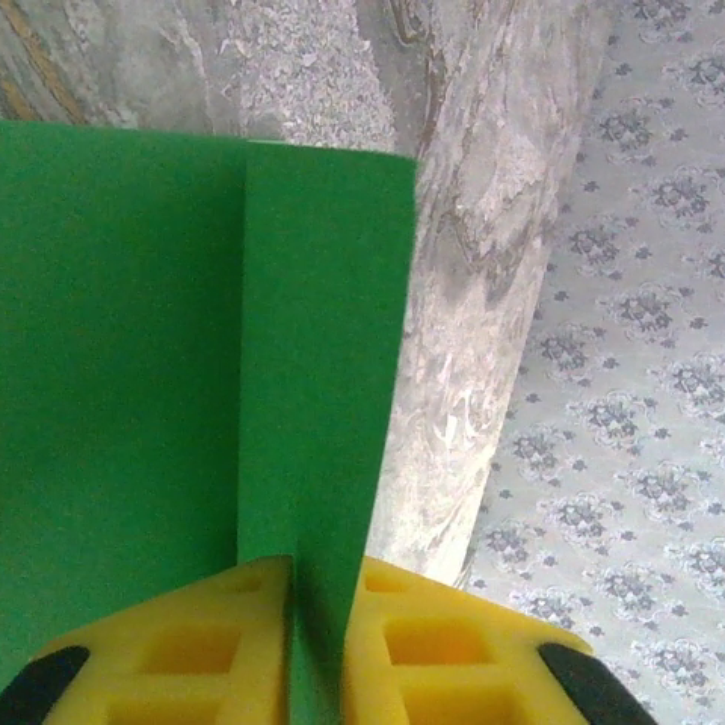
The in-plane displacement between the gripper axis and the green paper sheet at (104,351) amounts to 1.4 inches to the left and 1.2 inches up.
Moving straight along its axis, the tool tip reaches the level of the green paper sheet at (104,351) after 0.8 inches.
